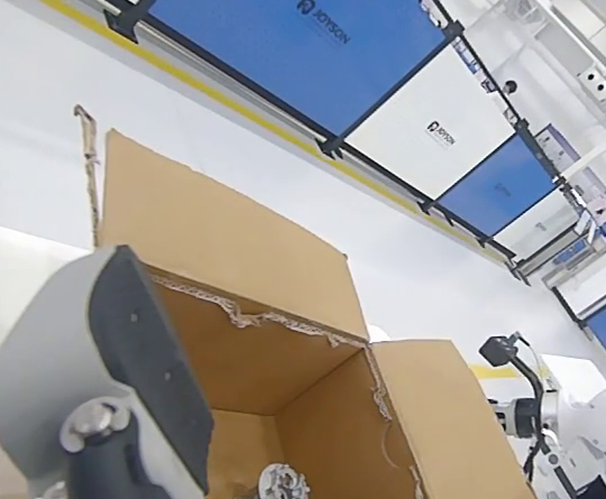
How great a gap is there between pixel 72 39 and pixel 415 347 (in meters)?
1.927

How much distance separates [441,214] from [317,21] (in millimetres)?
2312

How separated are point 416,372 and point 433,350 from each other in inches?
1.96

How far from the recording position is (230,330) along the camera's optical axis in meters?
0.492

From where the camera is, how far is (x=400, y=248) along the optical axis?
3381 mm

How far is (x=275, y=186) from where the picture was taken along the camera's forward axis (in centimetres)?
256.7

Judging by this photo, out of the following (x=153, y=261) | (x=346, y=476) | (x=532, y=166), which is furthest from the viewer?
(x=532, y=166)

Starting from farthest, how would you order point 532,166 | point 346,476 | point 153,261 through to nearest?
1. point 532,166
2. point 346,476
3. point 153,261

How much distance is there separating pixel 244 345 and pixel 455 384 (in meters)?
0.252

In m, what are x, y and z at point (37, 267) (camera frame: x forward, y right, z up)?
(0.558, -0.250, -0.018)

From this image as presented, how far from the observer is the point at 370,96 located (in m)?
3.175

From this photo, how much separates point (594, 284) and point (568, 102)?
301.6cm

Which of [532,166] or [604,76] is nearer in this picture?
[532,166]

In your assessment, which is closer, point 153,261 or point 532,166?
point 153,261

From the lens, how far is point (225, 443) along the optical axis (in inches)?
22.64

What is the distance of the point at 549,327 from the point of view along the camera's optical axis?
5.242m

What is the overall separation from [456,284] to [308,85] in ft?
5.837

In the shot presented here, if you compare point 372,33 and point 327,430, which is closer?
point 327,430

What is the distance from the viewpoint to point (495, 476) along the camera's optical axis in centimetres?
53.0

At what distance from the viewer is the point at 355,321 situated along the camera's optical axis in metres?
0.589

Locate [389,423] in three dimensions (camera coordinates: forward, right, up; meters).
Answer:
(0.526, 0.086, -0.174)

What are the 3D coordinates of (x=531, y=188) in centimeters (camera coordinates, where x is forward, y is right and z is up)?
(465.9, 208.2, 56.2)

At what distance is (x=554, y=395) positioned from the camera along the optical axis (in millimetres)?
671
